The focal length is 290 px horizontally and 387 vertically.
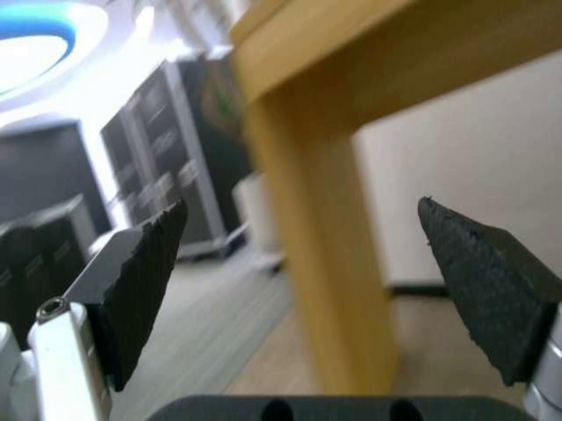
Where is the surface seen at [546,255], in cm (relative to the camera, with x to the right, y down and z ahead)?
(80.0, 10.5, 85.4)

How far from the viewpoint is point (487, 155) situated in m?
0.884

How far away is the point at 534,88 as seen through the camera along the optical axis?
0.783m

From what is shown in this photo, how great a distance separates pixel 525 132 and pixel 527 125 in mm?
15

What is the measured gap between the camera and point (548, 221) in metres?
0.837

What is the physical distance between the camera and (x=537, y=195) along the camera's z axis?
32.90 inches

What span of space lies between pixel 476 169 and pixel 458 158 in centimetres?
5.9

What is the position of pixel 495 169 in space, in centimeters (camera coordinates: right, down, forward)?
(66.6, -9.3, 88.1)

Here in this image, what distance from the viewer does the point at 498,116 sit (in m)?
0.844

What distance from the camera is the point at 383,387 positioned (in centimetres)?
82.6

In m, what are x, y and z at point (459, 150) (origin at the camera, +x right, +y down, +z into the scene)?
(0.581, -0.143, 0.925)

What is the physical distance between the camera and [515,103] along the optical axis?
0.814m

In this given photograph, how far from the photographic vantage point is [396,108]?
0.713 m

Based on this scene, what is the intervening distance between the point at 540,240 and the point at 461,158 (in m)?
0.286

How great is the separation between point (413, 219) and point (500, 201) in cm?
26.8

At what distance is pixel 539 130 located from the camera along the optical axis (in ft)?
2.624
